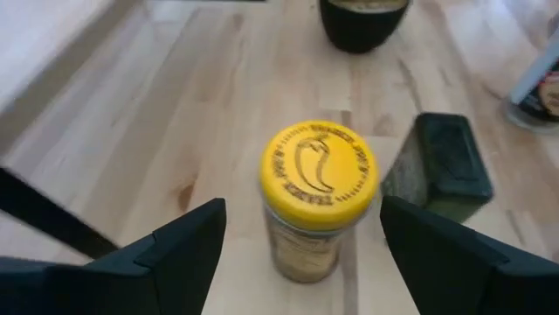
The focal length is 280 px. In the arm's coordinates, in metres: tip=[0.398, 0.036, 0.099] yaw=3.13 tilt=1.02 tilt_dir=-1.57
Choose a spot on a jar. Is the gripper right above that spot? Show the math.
Jar: pixel (318, 200)
Where the gripper would land: (308, 210)
Gap right in the picture ≈ 0.003 m
Gap up in the picture ≈ 0.000 m
Picture right, in the arm's axes = (cos(yaw), sin(yaw)) = (cos(3.13), sin(3.13)) = (-1.000, 0.012)
Picture up, in the arm's axes = (-sin(yaw), cos(yaw)) = (-0.012, -1.000)
Move = gap right × picture right + gap up × picture up = 0.003 × (-1.000, 0.012) + 0.000 × (-0.012, -1.000) = (-0.003, 0.000) m
New position = tip + move = (0.398, 0.036) + (-0.003, 0.000) = (0.395, 0.036) m
Length of the move = √((-0.003)² + 0.000²) = 0.003 m
Lined up (within 0.02 m)? 0.003 < 0.02, so yes
